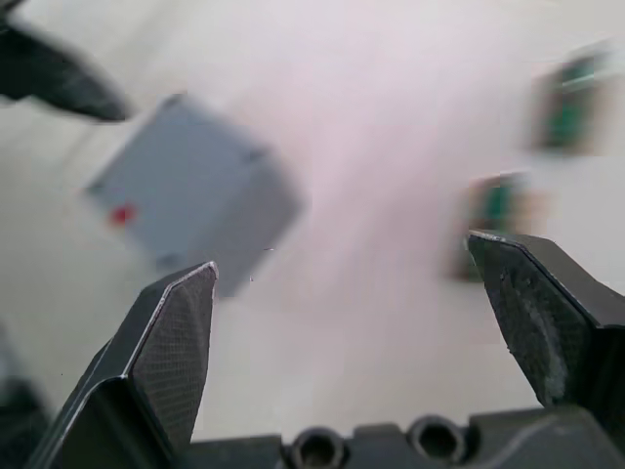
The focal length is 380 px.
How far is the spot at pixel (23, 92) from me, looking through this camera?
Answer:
7.3 inches.
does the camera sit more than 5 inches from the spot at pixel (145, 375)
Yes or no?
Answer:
No.
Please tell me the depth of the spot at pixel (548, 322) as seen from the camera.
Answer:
2.8 inches.
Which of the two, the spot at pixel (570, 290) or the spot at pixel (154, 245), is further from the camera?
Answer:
The spot at pixel (154, 245).
